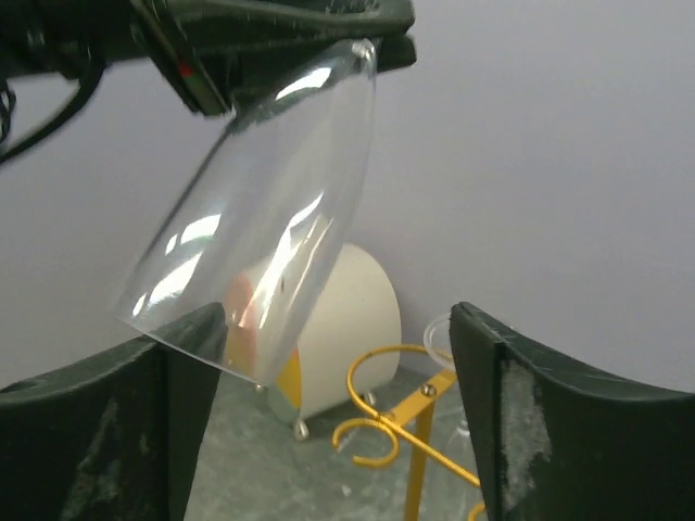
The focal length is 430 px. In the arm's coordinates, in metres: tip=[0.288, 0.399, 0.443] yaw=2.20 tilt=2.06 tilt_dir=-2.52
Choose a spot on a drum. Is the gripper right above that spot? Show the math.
Drum: at (348, 315)
Spot straight below the gripper: below the picture
Offset right in the picture ≈ -0.011 m
Offset up in the picture ≈ 0.369 m
Picture right, in the arm's axes = (cos(yaw), sin(yaw)) = (cos(2.20), sin(2.20)) = (-0.589, 0.808)
Picture up, in the arm's axes = (-sin(yaw), cos(yaw)) = (-0.808, -0.589)
Move = offset right × picture right + offset up × picture up = -0.011 × (-0.589, 0.808) + 0.369 × (-0.808, -0.589) = (-0.292, -0.226) m
Goal = tip + move = (0.288, 0.399) + (-0.292, -0.226) = (-0.004, 0.173) m
Distance to move = √((-0.292)² + (-0.226)²) = 0.369 m
Lined up (within 0.02 m)? 0.369 ≥ 0.02, so no
